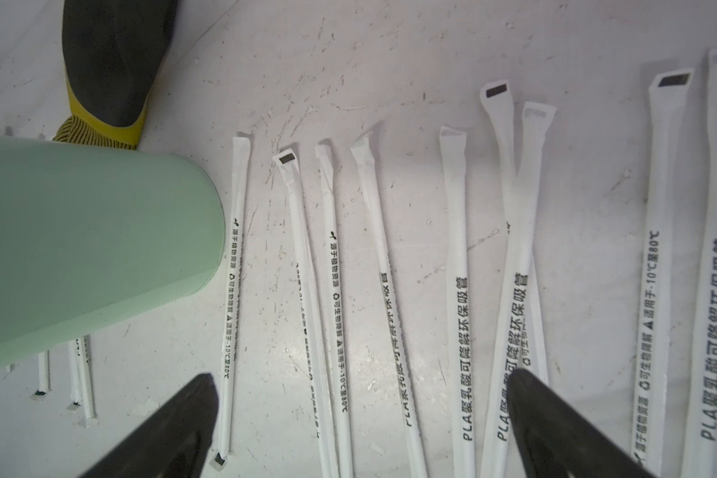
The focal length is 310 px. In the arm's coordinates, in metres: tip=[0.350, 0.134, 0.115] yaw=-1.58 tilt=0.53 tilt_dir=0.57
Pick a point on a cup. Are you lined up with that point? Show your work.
Cup: pixel (44, 249)
Where the gripper would land: (409, 297)
Error right in the picture ≈ -0.135 m
Error up in the picture ≈ 0.035 m
Picture right, in the arm's axes = (cos(yaw), sin(yaw)) = (cos(-1.58), sin(-1.58)) = (-0.009, -1.000)
Picture up, in the arm's axes = (-sin(yaw), cos(yaw)) = (1.000, -0.009)
Move = error right × picture right + error up × picture up = -0.135 × (-0.009, -1.000) + 0.035 × (1.000, -0.009) = (0.036, 0.135) m
Goal = tip + move = (0.350, 0.134) + (0.036, 0.135) = (0.386, 0.269) m
Distance to move = √(0.036² + 0.135²) = 0.140 m
Lined up (within 0.02 m)? 0.140 ≥ 0.02, so no
